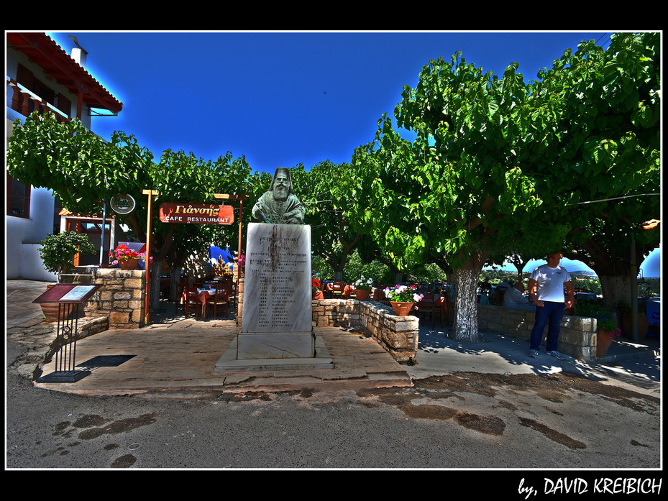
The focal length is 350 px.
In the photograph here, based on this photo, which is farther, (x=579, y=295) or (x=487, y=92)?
(x=579, y=295)

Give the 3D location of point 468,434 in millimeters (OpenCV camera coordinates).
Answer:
(1256, 1719, 3283)

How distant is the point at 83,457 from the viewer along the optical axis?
278 centimetres

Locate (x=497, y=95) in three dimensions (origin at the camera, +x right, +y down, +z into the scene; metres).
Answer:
(2.49, -2.36, 5.36)

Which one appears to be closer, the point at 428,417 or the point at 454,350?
the point at 428,417

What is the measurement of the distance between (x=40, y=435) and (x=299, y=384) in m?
2.60

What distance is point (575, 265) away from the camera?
56.0 feet

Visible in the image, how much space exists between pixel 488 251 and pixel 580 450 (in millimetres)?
4891

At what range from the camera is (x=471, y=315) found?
24.7ft

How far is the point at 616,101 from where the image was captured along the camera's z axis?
15.4 feet

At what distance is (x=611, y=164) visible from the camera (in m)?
5.08

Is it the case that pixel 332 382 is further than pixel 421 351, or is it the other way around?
pixel 421 351

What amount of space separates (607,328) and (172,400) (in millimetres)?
7477

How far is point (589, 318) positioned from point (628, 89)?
12.6 feet

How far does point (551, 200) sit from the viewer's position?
5941 mm

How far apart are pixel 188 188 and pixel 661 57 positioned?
1023cm

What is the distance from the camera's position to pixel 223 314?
11.5 meters

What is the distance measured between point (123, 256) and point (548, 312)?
31.6 feet

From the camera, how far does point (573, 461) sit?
2905 millimetres

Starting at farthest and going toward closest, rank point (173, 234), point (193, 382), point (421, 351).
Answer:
point (173, 234), point (421, 351), point (193, 382)

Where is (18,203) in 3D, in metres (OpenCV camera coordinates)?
(-12.52, -1.88, 13.92)

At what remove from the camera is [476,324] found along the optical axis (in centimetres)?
755

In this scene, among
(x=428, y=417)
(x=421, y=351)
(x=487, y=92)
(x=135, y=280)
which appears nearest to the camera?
(x=428, y=417)
